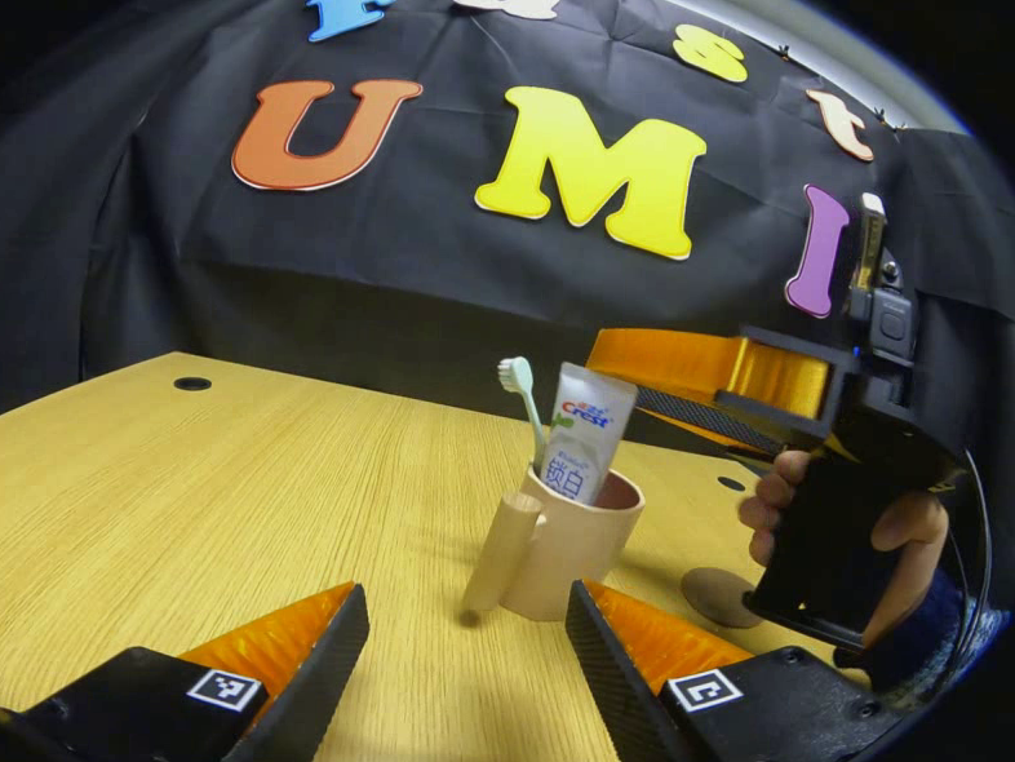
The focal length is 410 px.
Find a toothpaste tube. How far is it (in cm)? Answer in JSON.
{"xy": [592, 395], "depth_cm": 17.9}
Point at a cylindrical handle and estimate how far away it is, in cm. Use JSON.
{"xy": [517, 508], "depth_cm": 17.9}
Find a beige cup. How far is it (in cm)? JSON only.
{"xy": [580, 537], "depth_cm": 19.5}
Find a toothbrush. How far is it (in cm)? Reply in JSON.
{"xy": [512, 370], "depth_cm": 19.0}
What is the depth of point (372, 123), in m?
0.44
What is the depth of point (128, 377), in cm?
39.5
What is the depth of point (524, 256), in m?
0.51
